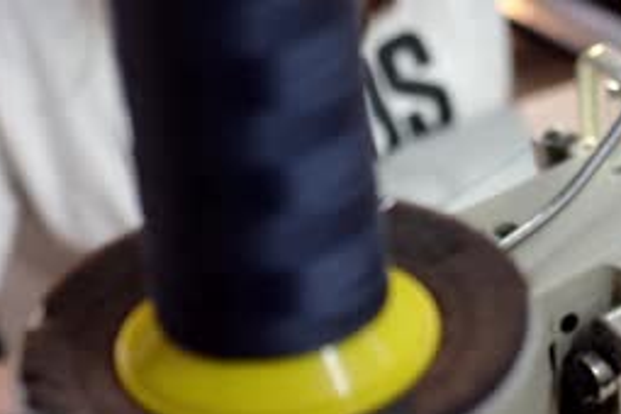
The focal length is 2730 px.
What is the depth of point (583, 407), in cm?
82.7
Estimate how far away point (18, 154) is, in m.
1.090
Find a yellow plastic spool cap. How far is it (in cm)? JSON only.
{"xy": [283, 378], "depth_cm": 58.8}
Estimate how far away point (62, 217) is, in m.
1.123
